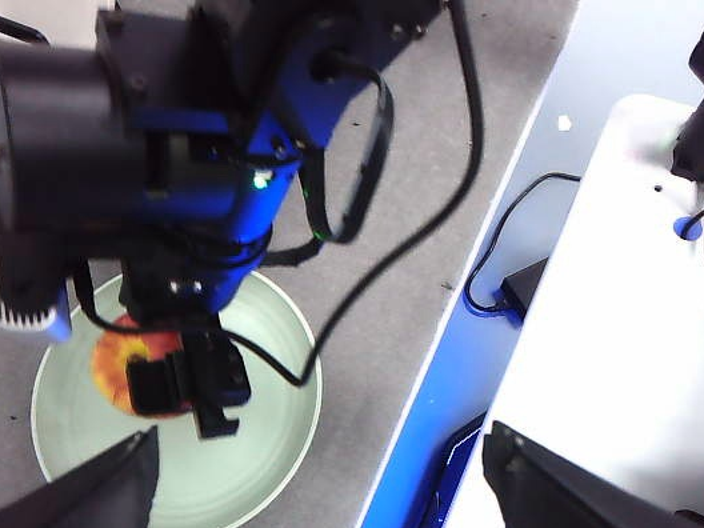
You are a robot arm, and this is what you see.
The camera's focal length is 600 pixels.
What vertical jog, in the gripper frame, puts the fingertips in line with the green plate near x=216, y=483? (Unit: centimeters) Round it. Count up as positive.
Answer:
-17
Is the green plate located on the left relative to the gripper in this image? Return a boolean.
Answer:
true
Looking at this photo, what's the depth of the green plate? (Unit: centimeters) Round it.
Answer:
41
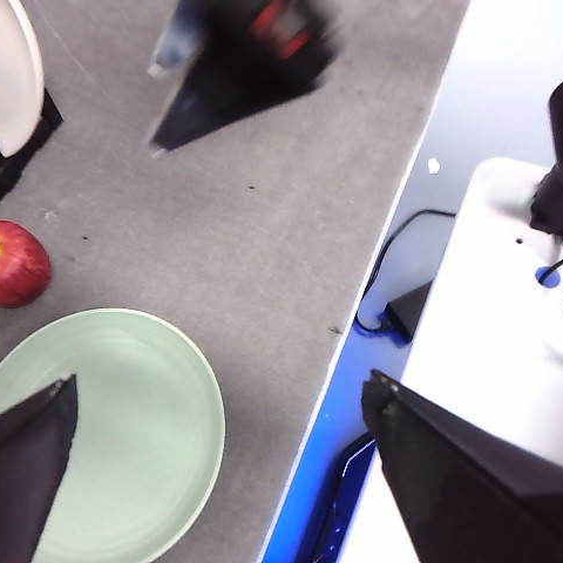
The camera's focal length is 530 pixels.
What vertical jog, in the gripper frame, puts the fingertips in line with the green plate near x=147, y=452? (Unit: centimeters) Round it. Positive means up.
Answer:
-20
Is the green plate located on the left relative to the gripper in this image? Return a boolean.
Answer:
true
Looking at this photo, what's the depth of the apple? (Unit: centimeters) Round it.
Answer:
43
